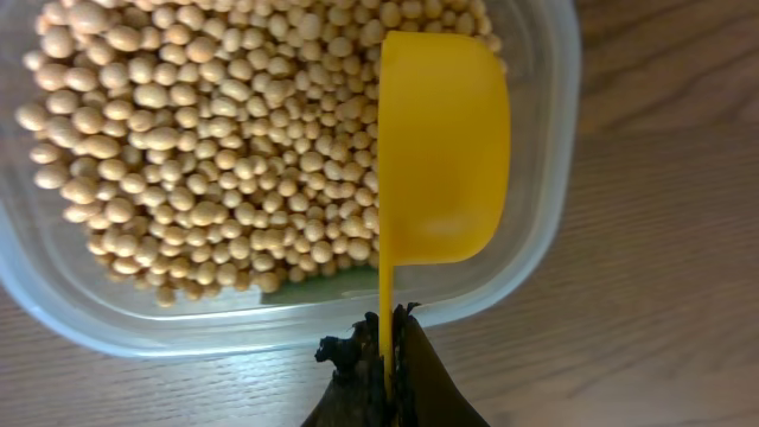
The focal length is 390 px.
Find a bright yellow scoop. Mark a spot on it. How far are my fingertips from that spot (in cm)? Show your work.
Where the fingertips would meet: at (374, 352), depth ≈ 9.5 cm
Bright yellow scoop: at (444, 96), depth ≈ 9.8 cm
Forward = object depth - fingertip depth = 9.8 - 9.5 = 0.3 cm
Right of the fingertips ≈ 1.8 cm
Down from the fingertips ≈ -6.4 cm
Distance = √(forward² + right² + down²) = √(0.3² + 1.8² + (-6.4)²) = 6.7 cm
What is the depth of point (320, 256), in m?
0.131
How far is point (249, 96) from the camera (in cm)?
11.6
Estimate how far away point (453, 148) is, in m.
0.098
